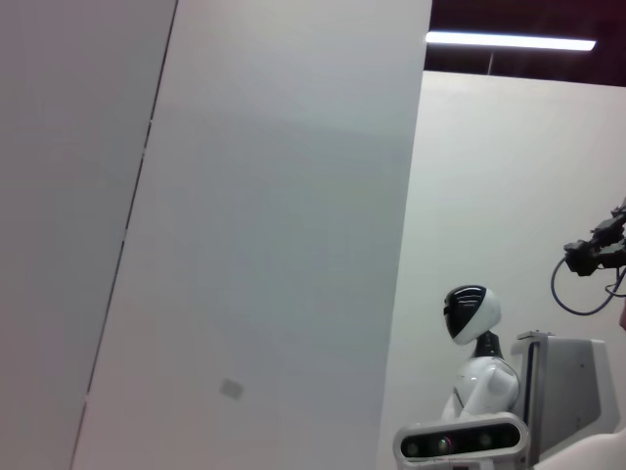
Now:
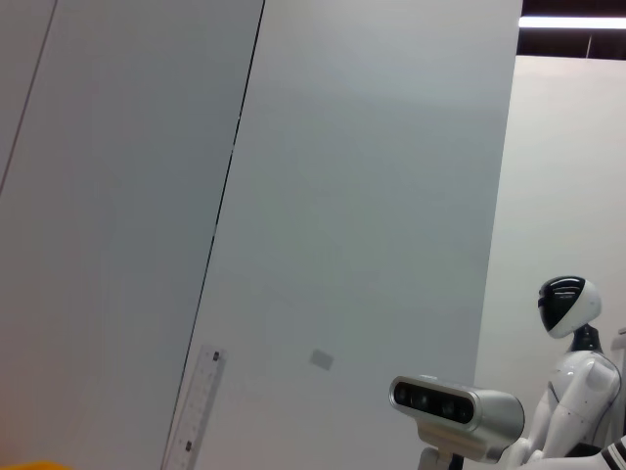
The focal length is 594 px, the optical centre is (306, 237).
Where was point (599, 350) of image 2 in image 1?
[499, 355]
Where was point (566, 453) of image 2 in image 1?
hidden
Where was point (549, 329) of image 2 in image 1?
[453, 336]
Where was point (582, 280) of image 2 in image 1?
[483, 289]
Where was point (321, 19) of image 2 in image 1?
[231, 39]
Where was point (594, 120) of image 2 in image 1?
[495, 135]
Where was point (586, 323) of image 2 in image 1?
[487, 330]
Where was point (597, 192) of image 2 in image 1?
[497, 203]
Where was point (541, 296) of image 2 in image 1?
[446, 304]
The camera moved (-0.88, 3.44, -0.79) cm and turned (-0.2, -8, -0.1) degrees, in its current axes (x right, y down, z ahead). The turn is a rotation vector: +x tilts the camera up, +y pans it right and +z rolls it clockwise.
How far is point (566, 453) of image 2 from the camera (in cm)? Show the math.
Match in image 1: hidden, so can't triangulate
Depth by eye ≈ 169.8 cm
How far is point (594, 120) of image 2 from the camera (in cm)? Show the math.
Match in image 1: (495, 135)
Lens distortion: small
With the camera's turn undone = (495, 135) rotated by (0.2, 8, 0.1) degrees = (592, 127)
Parallax in y = 127 − 120 = 7 px, too small to triangulate
Depth by eye ≈ 283.3 cm
